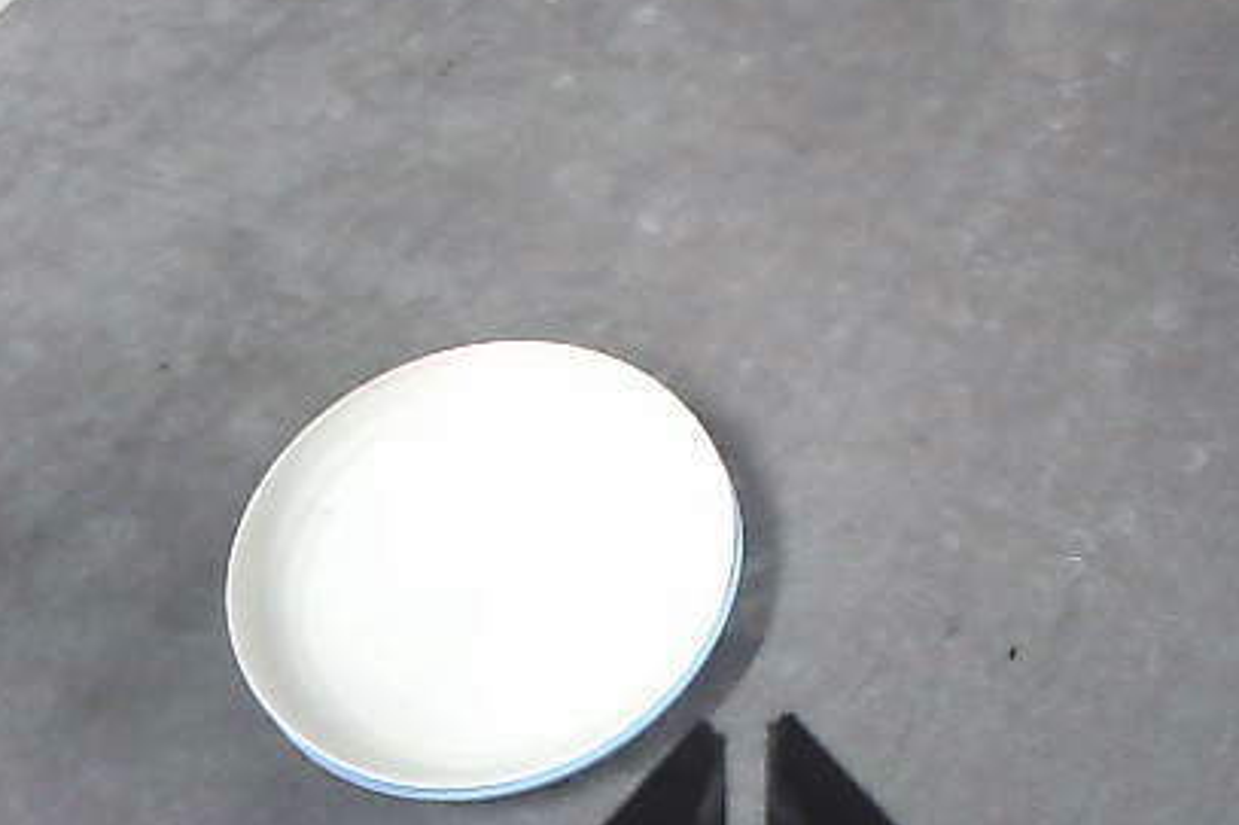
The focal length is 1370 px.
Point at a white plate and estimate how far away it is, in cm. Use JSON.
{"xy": [488, 555], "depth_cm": 55.8}
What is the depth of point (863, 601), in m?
0.533
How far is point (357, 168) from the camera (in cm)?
74.0
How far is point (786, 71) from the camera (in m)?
0.741
